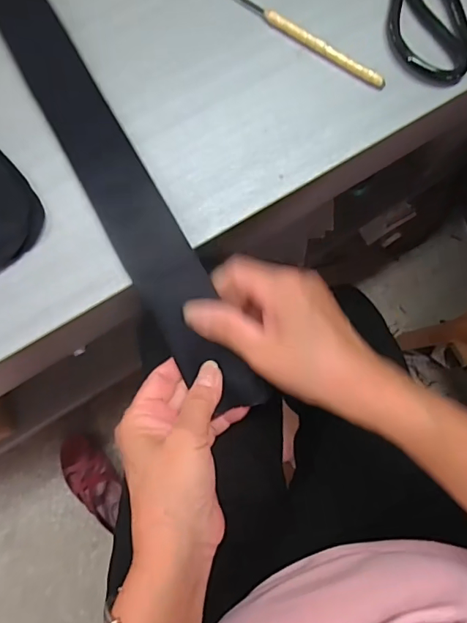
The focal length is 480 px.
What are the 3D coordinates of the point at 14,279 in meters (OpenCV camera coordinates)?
(-0.157, -0.023, 0.342)

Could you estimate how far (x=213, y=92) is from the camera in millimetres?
379

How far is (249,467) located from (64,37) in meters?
0.37

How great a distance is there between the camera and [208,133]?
0.38m

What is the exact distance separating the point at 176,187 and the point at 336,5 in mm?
219

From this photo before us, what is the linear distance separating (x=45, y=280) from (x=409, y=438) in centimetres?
27.1

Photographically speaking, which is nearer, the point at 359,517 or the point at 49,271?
the point at 49,271

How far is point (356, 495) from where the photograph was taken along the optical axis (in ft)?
1.60

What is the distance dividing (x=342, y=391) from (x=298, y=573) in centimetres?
17.4

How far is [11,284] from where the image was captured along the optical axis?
13.44 inches

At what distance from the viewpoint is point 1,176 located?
34.9cm

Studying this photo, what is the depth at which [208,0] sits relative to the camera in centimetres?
39.1

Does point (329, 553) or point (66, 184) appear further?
point (329, 553)

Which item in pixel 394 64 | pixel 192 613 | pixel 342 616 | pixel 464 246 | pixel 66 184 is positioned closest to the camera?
pixel 192 613

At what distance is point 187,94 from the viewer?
37.6cm

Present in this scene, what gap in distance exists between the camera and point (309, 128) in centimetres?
38.7

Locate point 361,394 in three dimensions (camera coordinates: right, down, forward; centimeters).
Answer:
(7.8, 5.1, 29.4)

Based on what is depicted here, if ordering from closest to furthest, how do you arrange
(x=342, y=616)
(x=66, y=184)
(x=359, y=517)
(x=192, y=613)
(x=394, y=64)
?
(x=192, y=613) < (x=342, y=616) < (x=66, y=184) < (x=394, y=64) < (x=359, y=517)

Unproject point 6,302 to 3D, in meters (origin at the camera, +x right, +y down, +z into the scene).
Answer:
(-0.161, -0.006, 0.339)

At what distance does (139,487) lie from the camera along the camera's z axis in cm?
29.3

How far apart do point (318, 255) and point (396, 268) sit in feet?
0.77

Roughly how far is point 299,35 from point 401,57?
0.09 m
